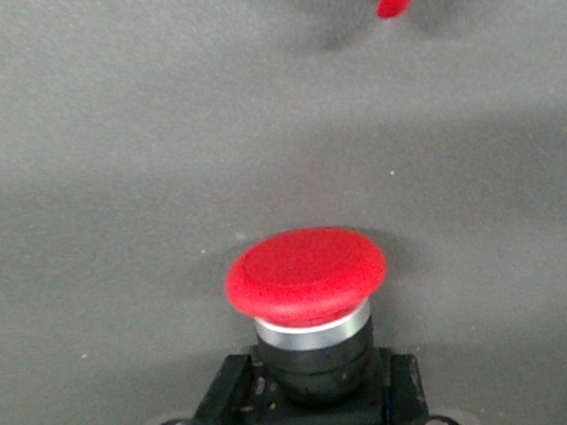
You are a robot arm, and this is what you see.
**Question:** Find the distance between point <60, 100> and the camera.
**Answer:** approx. 15.0 centimeters

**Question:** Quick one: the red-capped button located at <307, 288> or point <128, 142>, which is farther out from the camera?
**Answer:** point <128, 142>

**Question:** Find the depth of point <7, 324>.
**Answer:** approx. 17.4 centimeters

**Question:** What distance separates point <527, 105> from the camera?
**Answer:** approx. 13.5 centimeters

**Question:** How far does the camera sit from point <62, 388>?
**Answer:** approx. 17.9 centimeters

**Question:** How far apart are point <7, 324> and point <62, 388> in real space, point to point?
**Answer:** approx. 2.5 centimeters

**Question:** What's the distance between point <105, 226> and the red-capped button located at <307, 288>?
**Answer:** approx. 6.5 centimeters

